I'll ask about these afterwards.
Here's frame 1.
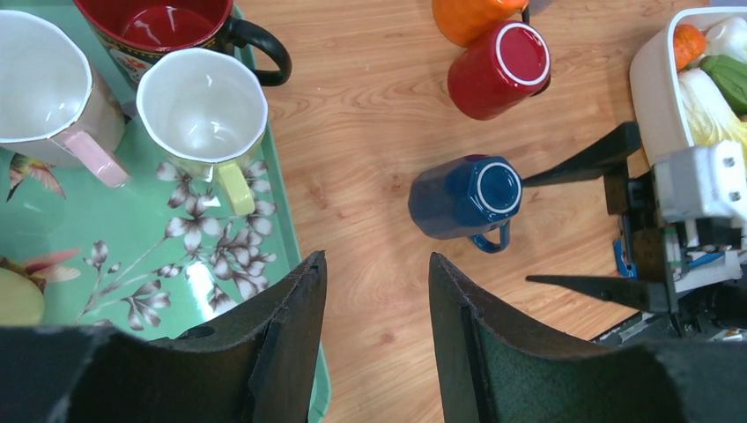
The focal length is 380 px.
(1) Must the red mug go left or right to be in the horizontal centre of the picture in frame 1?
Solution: Left
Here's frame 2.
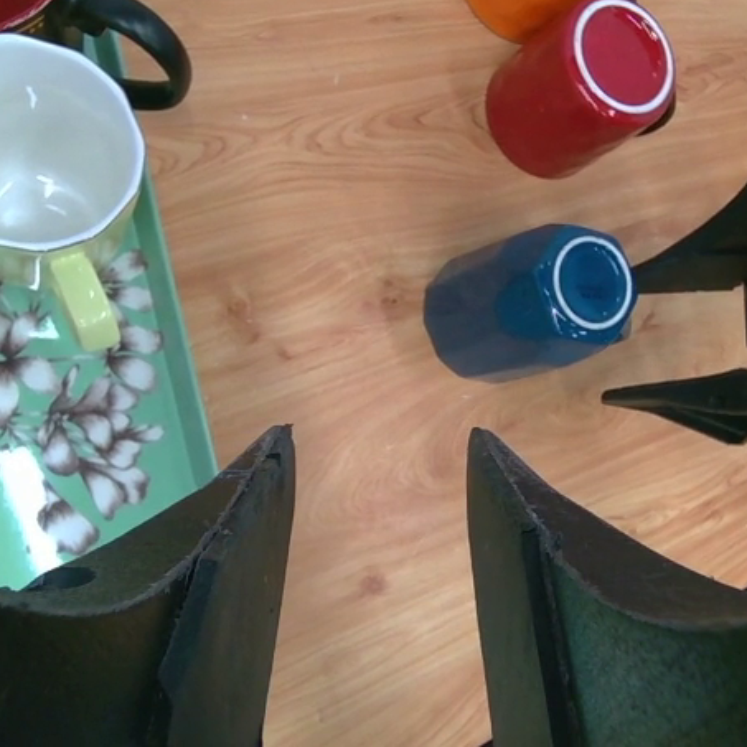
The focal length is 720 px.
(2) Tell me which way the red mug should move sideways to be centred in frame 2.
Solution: Left
